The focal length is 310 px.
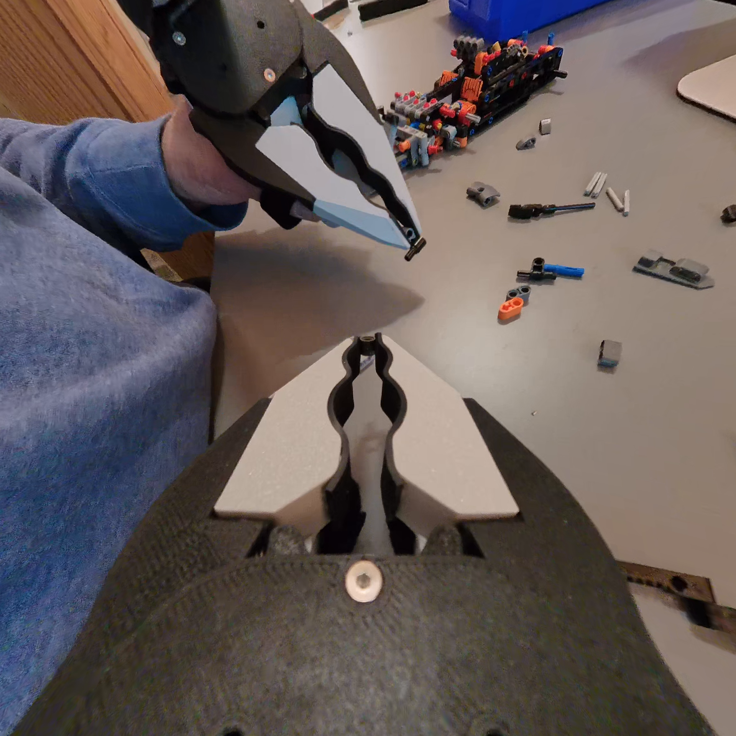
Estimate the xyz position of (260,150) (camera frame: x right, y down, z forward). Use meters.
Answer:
(-0.058, -0.117, 0.166)

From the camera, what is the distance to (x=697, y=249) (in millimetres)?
193

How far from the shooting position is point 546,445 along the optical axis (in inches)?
6.29

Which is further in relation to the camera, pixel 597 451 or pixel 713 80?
pixel 713 80

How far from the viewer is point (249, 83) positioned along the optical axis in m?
0.16

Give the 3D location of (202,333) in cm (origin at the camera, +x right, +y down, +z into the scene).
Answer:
(-11.8, -2.5, 22.0)

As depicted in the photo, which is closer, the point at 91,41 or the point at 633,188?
the point at 633,188

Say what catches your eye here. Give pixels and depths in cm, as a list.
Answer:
- partly built model [478,95]: 29.9 cm
- blue sleeve [99,187]: 23.6 cm
- orange link [510,309]: 19.4 cm
- table [567,445]: 15.7 cm
- blue pin [565,271]: 20.3 cm

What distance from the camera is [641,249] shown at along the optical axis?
0.20 meters

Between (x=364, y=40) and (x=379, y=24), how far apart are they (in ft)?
0.21

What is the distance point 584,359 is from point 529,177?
7.07 inches

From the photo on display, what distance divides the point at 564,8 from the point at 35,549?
0.68 m

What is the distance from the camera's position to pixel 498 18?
1.229 ft

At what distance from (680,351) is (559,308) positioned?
0.06 meters

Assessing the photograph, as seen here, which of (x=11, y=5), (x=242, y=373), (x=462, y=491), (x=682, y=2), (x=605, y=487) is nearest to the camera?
(x=462, y=491)

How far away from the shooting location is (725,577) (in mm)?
122

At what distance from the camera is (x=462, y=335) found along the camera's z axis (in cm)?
20.3

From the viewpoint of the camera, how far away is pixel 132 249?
0.29 metres
